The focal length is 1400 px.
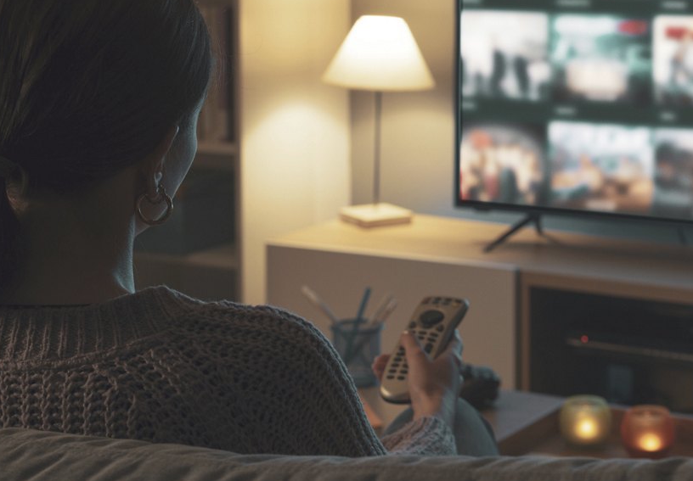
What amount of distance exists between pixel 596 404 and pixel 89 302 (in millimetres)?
1328

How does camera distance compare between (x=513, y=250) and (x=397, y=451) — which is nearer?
(x=397, y=451)

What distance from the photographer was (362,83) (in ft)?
11.9

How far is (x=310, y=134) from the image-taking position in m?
3.98

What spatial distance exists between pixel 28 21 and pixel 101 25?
0.19 ft

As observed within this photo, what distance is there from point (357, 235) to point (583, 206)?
0.62 m

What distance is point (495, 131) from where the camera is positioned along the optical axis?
3.62 meters

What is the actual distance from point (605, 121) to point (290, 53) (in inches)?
36.1

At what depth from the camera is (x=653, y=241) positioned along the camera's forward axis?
3.70m

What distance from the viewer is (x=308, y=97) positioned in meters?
3.95

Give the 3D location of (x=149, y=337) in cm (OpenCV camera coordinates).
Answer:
(-16, 8, 113)

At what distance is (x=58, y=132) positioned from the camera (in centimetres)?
116

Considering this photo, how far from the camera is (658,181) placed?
342cm

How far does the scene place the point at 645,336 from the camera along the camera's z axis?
3.38m

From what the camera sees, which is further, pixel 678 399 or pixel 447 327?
pixel 678 399

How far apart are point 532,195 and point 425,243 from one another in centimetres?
31

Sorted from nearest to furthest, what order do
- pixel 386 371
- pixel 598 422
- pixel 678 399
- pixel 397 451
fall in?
pixel 397 451 < pixel 386 371 < pixel 598 422 < pixel 678 399

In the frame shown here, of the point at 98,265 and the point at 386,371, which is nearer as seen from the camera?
the point at 98,265

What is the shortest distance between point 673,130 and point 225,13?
4.00 feet

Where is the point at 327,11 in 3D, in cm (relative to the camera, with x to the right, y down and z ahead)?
(-5, -65, 399)

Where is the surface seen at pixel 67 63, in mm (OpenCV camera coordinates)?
(-224, -143, 1131)

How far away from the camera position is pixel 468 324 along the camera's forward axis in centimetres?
347

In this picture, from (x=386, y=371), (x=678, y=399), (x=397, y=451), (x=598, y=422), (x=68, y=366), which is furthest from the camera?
(x=678, y=399)
